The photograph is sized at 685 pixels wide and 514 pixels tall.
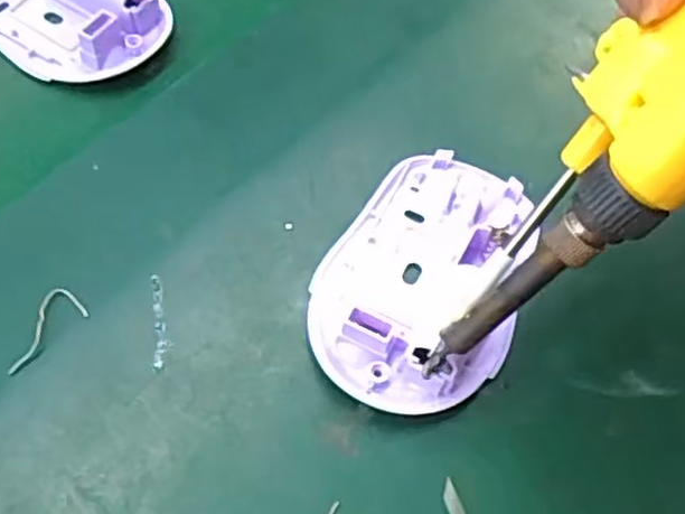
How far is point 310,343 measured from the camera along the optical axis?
0.24 meters

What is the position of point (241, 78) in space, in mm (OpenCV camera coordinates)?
(-39, -68, 304)

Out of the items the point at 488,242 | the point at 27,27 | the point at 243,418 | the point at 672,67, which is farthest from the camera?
the point at 27,27

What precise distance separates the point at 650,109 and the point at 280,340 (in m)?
0.13

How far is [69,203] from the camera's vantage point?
26.3 centimetres

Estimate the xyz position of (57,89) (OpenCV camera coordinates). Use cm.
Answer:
(-10.7, -6.3, 29.5)

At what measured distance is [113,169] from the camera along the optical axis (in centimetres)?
27.1

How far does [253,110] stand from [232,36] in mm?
42

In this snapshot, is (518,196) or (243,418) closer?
(243,418)

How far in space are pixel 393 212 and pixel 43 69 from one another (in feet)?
0.48

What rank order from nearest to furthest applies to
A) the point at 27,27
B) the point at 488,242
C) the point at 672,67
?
the point at 672,67, the point at 488,242, the point at 27,27

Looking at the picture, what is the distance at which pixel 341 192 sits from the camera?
0.914 feet

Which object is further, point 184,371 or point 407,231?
point 407,231

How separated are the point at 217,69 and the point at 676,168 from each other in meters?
0.19

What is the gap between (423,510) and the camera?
226 mm

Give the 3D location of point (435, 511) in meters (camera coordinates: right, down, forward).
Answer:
(0.027, 0.073, 0.227)

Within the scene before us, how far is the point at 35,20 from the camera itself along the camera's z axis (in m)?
0.31

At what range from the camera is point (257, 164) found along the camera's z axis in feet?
0.93

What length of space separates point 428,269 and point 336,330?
0.130ft

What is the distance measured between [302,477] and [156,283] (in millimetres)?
77

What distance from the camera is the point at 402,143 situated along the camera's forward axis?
11.28 inches

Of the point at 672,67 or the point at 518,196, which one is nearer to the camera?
the point at 672,67

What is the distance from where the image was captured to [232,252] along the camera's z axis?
261mm
